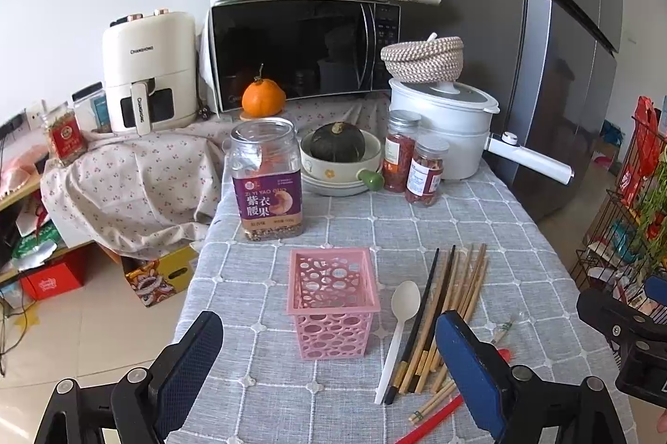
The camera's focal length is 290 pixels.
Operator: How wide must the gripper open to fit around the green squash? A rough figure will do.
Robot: Edge to edge, the green squash spans 0.10 m.
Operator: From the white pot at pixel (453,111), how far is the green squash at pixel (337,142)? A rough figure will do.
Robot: Taking depth into account, the white pot at pixel (453,111) and the green squash at pixel (337,142) are 0.22 m apart.
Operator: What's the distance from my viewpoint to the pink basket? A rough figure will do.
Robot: From the lens, the pink basket is about 0.33 m away.
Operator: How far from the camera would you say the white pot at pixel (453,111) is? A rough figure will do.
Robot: From the lens, the white pot at pixel (453,111) is about 0.46 m away.
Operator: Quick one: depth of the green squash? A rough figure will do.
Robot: The distance between the lens and the green squash is 0.48 m.
